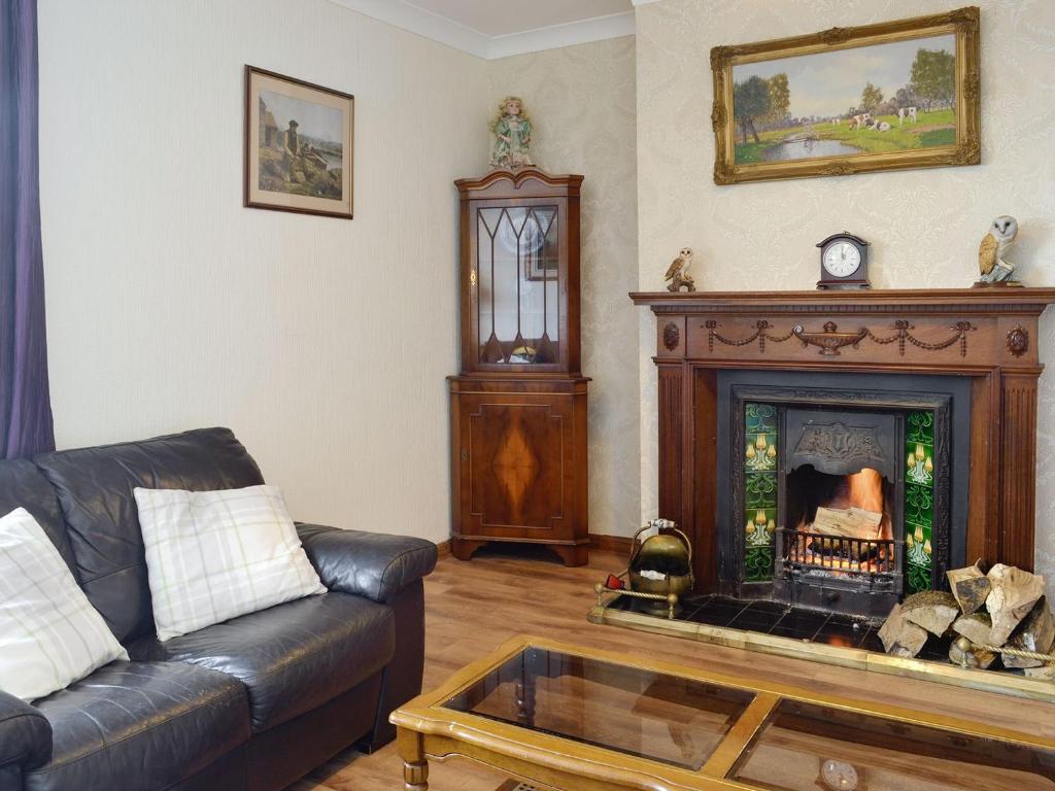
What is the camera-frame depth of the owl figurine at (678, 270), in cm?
402.3
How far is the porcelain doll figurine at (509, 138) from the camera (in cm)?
483.2
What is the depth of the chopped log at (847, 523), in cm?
399.4
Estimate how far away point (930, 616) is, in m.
3.45
